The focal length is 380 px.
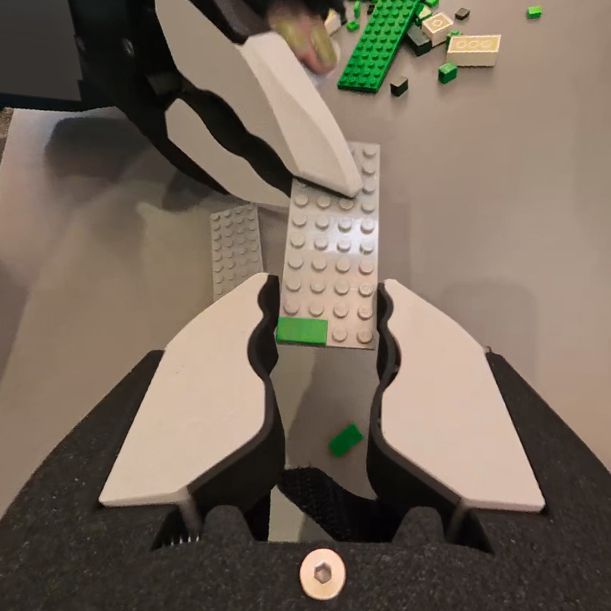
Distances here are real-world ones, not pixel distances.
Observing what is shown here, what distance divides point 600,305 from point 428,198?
10.7 cm

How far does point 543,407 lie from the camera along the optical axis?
7.6 cm

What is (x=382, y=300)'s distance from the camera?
11.5 centimetres

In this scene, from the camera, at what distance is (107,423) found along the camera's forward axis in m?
0.076

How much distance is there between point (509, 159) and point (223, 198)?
0.606 ft

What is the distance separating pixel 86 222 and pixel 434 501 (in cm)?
30.5

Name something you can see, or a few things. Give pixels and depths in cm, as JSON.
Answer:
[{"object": "loose green tile", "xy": [346, 439], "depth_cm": 18.0}, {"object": "long green plate", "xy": [384, 37], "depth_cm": 27.8}, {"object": "grey studded plate", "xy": [335, 249], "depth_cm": 13.3}]

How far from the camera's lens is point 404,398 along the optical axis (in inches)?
3.11

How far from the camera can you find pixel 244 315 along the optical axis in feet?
0.346

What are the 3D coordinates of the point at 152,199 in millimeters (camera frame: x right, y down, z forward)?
(-110, -76, 284)

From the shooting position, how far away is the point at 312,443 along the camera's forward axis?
187 millimetres

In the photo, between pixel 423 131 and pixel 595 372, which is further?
pixel 423 131

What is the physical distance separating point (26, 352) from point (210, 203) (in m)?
0.152

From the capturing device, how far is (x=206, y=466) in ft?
0.220

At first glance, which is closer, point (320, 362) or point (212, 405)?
point (212, 405)

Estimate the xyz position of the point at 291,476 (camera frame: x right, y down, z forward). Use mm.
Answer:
(-6, 82, 183)

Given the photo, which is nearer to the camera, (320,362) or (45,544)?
(45,544)

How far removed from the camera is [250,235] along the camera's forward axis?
9.69 inches
